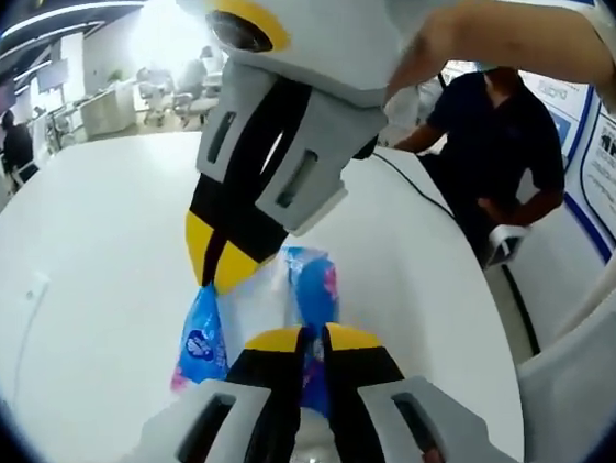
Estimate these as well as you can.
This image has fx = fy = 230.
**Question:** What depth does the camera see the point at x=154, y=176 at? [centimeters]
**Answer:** 32.3 centimeters

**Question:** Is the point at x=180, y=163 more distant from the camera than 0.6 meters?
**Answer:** no

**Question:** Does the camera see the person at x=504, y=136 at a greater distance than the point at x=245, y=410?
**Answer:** yes

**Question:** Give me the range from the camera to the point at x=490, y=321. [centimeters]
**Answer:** 18.3 centimeters

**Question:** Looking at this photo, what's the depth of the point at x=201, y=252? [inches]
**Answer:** 4.6 inches

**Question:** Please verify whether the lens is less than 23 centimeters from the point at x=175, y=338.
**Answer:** yes

